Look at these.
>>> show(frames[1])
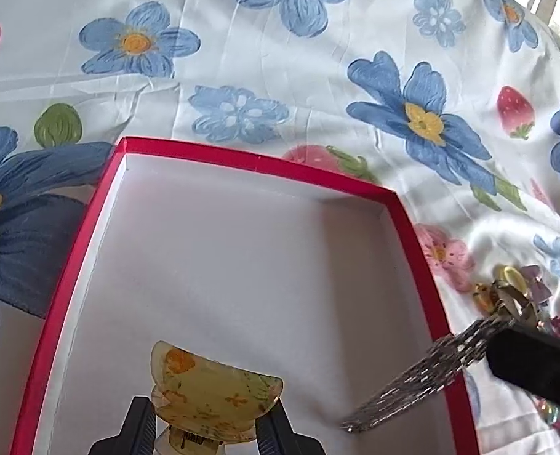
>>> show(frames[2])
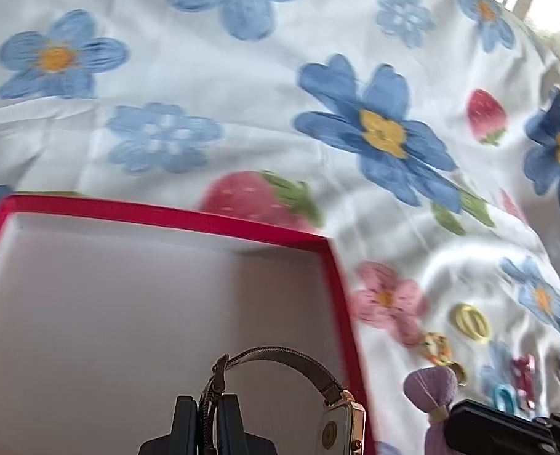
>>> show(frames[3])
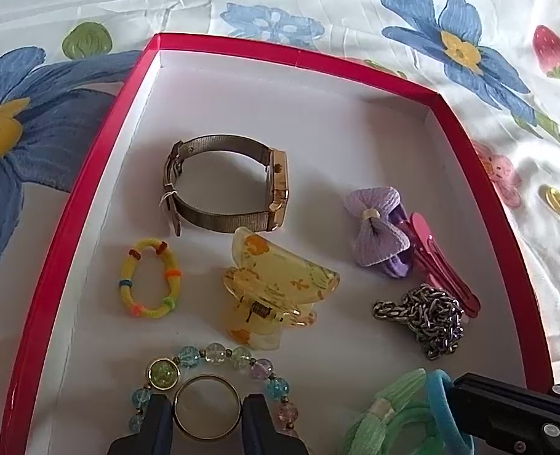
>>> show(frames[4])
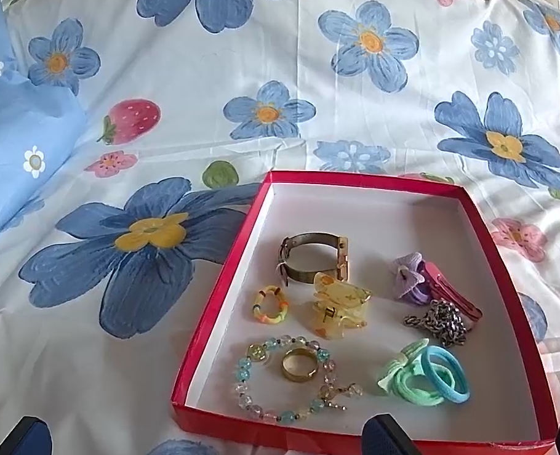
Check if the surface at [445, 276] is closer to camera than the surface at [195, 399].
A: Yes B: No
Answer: B
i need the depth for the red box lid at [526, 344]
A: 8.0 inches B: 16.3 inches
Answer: A
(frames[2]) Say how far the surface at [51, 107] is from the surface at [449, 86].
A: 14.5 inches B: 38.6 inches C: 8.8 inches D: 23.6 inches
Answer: D
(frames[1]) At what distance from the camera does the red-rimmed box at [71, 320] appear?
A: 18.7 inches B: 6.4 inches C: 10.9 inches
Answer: B
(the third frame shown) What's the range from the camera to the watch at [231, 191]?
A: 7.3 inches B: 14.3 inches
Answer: A
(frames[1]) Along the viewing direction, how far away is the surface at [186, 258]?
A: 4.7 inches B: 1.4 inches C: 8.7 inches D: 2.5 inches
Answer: C
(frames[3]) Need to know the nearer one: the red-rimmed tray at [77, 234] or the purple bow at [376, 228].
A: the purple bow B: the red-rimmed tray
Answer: B
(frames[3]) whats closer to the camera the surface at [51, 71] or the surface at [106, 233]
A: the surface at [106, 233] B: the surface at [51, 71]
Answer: A
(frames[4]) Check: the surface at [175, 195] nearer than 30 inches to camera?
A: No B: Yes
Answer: B
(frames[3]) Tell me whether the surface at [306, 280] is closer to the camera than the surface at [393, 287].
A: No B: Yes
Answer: B
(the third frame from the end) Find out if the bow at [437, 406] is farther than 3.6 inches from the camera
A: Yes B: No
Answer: A
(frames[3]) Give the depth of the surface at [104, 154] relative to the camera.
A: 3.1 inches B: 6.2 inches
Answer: B
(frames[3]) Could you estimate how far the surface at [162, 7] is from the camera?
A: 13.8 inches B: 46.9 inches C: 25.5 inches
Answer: A
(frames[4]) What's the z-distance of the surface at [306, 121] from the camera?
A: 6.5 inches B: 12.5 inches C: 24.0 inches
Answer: C
